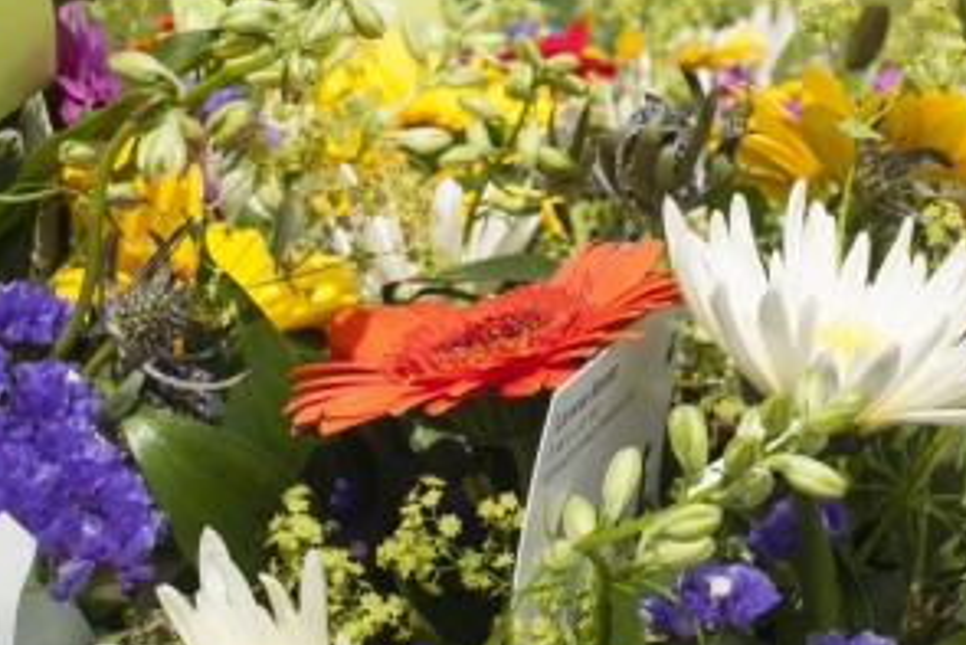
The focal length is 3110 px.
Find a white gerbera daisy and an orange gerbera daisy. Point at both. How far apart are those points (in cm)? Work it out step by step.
White gerbera daisy: pixel (859, 322), depth ≈ 71.7 cm
Orange gerbera daisy: pixel (479, 342), depth ≈ 74.2 cm
Offset across the image ≈ 8.9 cm
Depth offset = 74.2 − 71.7 = 2.5 cm
Distance = √(offset across the image² + depth offset²) = √(8.9² + 2.5²) = 9.2 cm
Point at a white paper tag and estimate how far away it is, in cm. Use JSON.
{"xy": [591, 446], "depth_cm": 72.7}
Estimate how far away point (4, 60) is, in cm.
81.4
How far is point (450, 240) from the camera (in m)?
0.88
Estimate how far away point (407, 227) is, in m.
0.85
